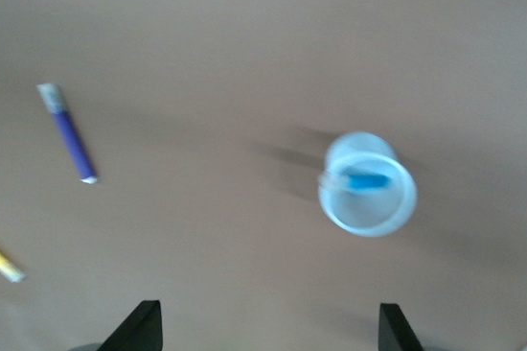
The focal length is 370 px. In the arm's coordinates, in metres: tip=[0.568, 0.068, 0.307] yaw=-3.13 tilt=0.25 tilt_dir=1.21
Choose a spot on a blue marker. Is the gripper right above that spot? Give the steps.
Blue marker: pixel (50, 91)
Going straight down, the gripper lands at: (310, 139)
Error right in the image ≈ -0.322 m
Error up in the image ≈ 0.058 m
Image right, in the arm's axes = (cos(yaw), sin(yaw)) = (cos(-3.13), sin(-3.13)) = (-1.000, -0.012)
Image up, in the arm's axes = (-sin(yaw), cos(yaw)) = (0.012, -1.000)
Move = error right · image right + error up · image up = -0.322 · (-1.000, -0.012) + 0.058 · (0.012, -1.000) = (0.323, -0.054) m
Target = tip + move = (0.568, 0.068) + (0.323, -0.054) = (0.891, 0.014) m
Length of the move = √(0.323² + (-0.054)²) = 0.327 m
Lined up (within 0.02 m)? 0.327 ≥ 0.02, so no
